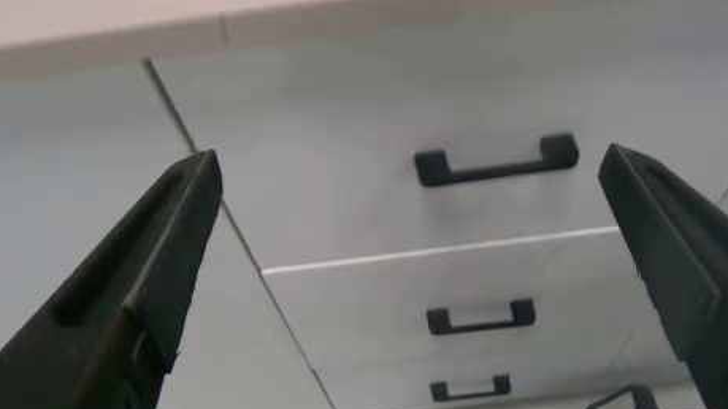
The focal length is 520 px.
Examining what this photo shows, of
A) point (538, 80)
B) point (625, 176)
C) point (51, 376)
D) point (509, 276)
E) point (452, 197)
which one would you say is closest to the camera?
point (51, 376)

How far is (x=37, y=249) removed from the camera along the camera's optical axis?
1.230 ft

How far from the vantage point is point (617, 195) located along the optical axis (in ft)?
0.39

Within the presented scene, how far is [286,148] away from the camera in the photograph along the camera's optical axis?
12.24 inches

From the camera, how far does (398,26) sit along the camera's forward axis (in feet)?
0.79

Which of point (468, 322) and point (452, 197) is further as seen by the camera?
point (468, 322)

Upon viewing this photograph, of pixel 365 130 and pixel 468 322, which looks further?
pixel 468 322

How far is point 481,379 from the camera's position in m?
0.67

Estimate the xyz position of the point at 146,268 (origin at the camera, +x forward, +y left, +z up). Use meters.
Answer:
(0.089, 0.037, -0.011)

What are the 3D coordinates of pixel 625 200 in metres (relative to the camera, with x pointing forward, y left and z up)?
(0.115, -0.059, 0.001)

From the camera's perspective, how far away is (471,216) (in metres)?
0.38

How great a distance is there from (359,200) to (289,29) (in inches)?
5.82

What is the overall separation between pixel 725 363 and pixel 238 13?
212mm

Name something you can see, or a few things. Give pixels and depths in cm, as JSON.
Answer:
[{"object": "drawers", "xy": [495, 162], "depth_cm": 33.6}]

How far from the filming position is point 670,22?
0.856 ft

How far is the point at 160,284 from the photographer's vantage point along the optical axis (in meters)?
0.09

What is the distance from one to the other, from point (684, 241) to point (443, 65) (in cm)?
19.7

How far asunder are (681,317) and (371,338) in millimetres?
466
